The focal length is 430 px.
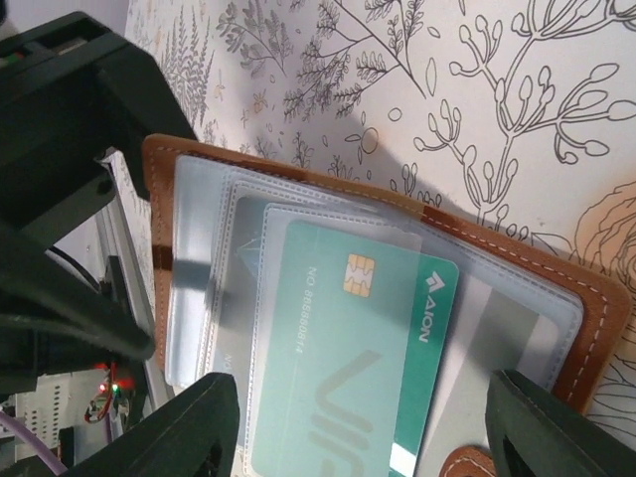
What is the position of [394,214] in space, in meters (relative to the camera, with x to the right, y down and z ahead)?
(0.020, -0.006, 0.112)

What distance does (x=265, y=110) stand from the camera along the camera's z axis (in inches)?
8.47

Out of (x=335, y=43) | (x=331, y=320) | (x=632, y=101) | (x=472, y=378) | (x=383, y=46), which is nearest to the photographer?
(x=632, y=101)

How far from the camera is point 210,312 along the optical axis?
148 mm

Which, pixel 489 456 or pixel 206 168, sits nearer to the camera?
pixel 489 456

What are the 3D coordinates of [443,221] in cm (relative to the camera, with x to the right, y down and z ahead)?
(3.2, -0.4, 10.7)

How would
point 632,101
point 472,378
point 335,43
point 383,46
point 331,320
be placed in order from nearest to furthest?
point 632,101
point 472,378
point 331,320
point 383,46
point 335,43

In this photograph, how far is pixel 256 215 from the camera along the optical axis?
0.13m

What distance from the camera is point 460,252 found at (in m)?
0.10

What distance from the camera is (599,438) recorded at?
58 millimetres

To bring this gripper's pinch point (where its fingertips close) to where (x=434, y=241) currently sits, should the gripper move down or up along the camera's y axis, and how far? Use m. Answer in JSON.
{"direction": "up", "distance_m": 0.034}

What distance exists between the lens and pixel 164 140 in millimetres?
141

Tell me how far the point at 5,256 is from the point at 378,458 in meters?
0.12

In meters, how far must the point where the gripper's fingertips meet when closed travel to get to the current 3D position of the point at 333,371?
0.03

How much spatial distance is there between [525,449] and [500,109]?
0.08 m

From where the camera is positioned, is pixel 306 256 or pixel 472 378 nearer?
pixel 472 378

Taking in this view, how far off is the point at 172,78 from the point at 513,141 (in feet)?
1.07

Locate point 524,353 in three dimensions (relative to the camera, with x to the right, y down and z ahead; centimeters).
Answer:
(4.6, 2.5, 9.0)

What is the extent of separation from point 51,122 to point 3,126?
1.4cm

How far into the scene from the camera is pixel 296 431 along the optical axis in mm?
130

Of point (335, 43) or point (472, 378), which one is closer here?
point (472, 378)

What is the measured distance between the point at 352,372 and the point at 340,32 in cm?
12.5

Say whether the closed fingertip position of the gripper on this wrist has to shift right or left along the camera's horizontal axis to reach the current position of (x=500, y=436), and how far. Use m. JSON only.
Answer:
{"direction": "right", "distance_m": 0.028}

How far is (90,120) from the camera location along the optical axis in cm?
16.9

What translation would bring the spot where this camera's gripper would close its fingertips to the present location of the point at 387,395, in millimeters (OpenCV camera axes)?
(8, 8, 19)

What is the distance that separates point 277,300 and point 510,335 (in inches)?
2.66

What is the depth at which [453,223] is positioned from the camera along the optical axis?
10.5cm
